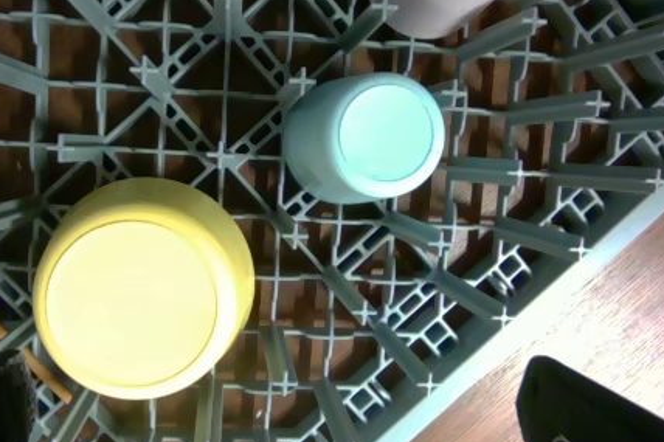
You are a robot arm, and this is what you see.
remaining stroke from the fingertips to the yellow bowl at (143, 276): 12.9 cm
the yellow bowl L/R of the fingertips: left
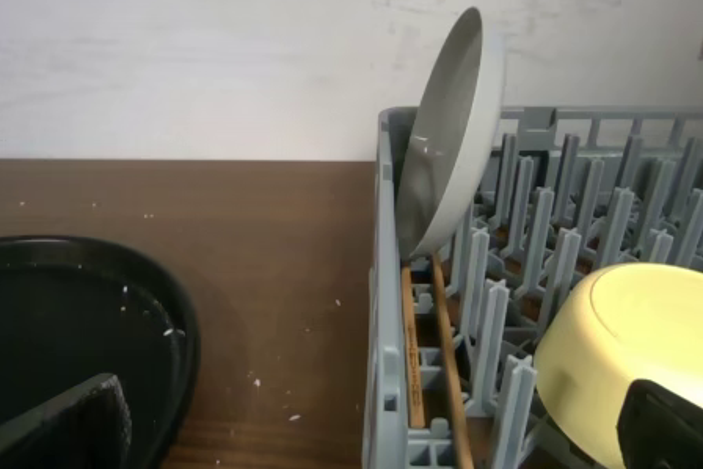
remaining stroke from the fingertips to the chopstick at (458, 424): 12.1 cm
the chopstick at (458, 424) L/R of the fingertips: right
